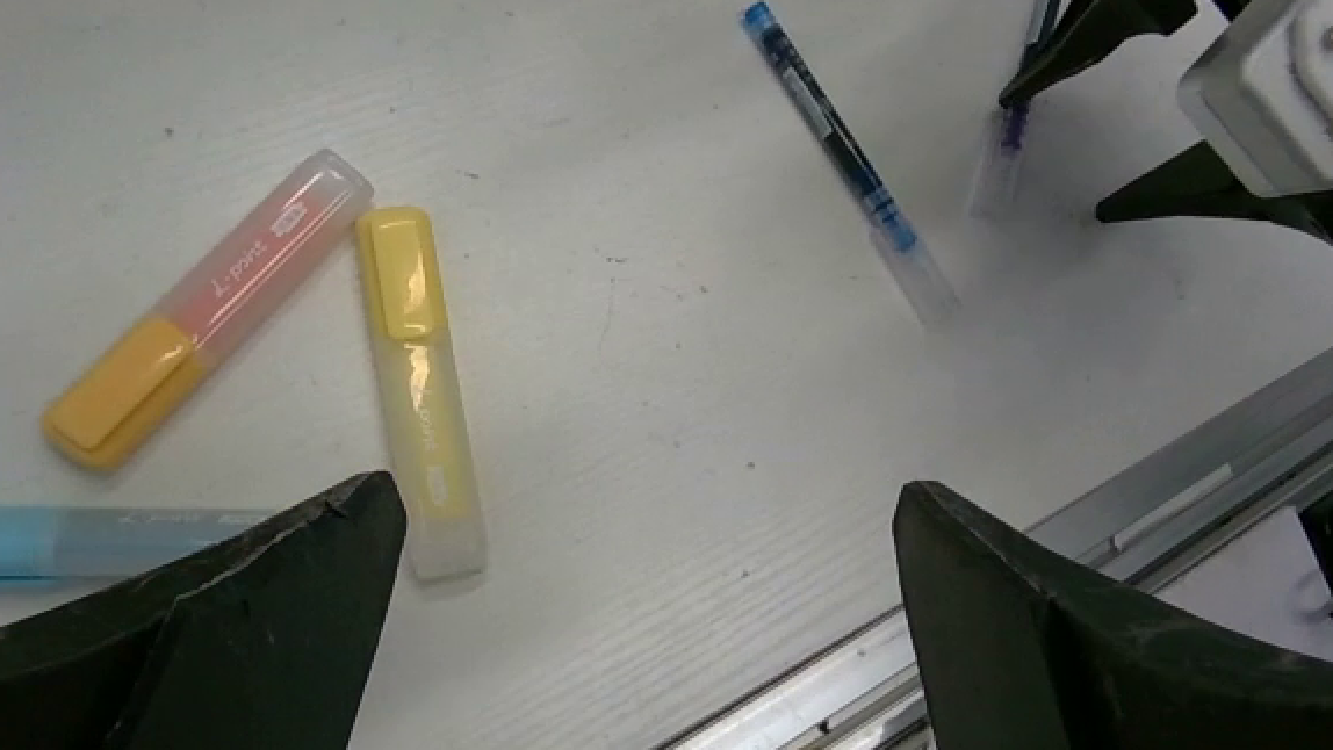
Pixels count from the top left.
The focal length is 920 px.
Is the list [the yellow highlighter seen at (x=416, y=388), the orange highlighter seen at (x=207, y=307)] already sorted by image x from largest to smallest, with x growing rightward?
yes
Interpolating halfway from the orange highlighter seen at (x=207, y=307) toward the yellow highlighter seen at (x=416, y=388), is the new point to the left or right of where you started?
right
